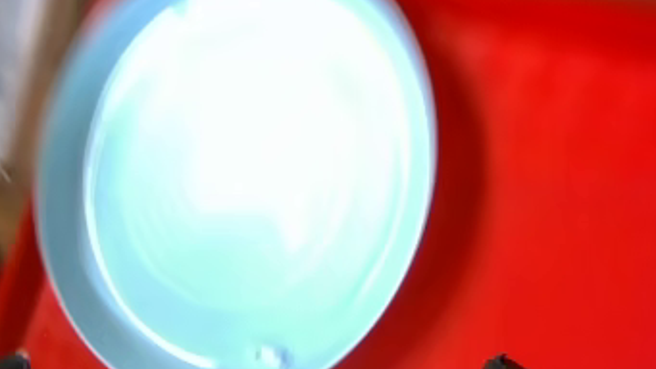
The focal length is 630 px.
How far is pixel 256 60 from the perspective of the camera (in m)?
0.259

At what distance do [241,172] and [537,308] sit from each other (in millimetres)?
121

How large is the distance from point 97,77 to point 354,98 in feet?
0.419

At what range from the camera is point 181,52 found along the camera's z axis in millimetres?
274

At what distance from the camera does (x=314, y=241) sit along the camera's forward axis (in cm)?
23.8

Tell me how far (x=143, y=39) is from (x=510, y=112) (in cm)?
16.2

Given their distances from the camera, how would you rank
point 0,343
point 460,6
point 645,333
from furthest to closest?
point 0,343 > point 460,6 > point 645,333

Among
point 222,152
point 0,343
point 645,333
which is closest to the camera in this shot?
point 645,333

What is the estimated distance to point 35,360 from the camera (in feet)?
0.960

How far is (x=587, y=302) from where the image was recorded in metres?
0.204

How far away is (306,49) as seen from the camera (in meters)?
0.248

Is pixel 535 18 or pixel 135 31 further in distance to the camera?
pixel 135 31

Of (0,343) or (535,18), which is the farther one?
(0,343)

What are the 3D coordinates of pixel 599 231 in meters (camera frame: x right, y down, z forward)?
(0.083, 0.014, 0.205)

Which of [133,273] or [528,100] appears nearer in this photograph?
[528,100]

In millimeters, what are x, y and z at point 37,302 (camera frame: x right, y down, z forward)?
(-143, 59, 296)

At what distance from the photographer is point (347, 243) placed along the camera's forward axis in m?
0.230

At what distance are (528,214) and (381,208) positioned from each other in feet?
0.156

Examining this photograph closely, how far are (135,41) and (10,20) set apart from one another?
0.267 feet

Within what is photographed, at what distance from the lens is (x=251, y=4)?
25.9 cm

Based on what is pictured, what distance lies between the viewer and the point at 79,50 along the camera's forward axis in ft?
0.908

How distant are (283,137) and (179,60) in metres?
0.066

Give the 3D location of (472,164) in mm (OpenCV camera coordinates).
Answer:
(49, -7, 223)
